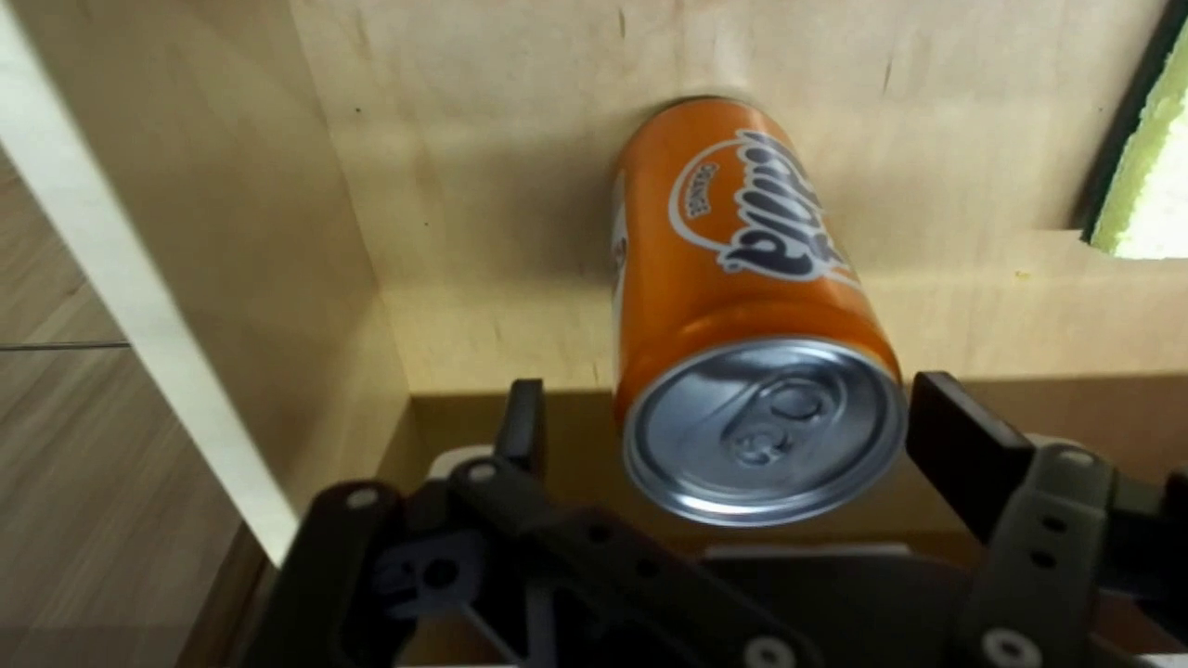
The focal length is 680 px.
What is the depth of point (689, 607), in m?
0.08
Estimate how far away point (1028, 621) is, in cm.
7.2
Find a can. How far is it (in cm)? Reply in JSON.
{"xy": [761, 409], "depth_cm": 12.8}
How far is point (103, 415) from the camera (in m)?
0.28
